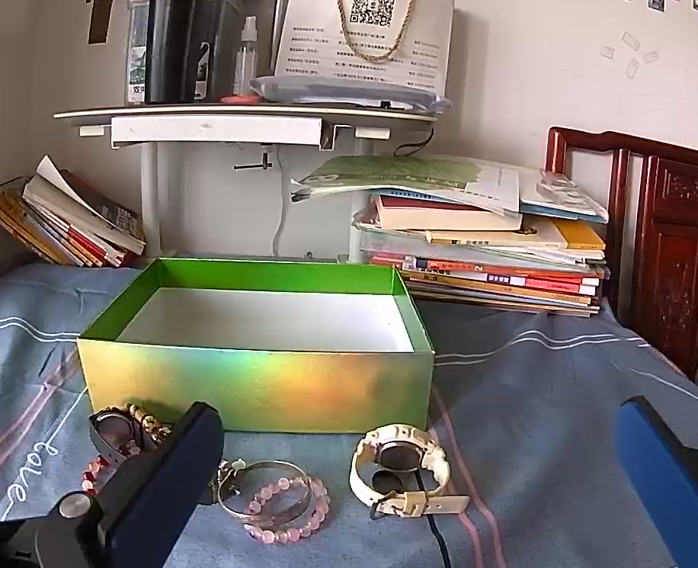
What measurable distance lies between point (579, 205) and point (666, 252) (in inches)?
17.36

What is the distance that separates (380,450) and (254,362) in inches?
4.17

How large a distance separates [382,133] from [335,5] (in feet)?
0.760

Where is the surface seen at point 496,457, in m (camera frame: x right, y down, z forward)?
(0.108, 0.132, 0.326)

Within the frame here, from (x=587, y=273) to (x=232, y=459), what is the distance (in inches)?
18.60

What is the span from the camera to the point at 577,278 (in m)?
0.553

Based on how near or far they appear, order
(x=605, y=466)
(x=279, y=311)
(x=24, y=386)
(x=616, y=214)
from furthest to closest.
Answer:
(x=616, y=214), (x=279, y=311), (x=24, y=386), (x=605, y=466)

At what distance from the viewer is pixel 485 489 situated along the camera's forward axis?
0.293 meters

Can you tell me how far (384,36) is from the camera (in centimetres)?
58.2

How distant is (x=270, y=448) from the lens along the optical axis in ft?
1.096

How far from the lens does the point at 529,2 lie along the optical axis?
672mm

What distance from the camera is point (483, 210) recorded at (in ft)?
1.729

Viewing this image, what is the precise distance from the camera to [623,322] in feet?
2.743

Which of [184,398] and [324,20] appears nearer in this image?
[184,398]

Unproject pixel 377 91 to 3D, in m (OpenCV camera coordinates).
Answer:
(0.029, -0.225, 0.518)

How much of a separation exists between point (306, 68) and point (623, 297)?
0.731 meters

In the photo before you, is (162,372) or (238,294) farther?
(238,294)

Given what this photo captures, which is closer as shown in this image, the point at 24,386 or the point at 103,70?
the point at 24,386

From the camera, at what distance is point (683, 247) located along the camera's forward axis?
78.2 centimetres

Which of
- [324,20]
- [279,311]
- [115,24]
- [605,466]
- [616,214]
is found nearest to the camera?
[605,466]

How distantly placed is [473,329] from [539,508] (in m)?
0.259

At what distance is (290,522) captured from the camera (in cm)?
26.6

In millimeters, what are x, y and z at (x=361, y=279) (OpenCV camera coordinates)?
(14, -5, 524)
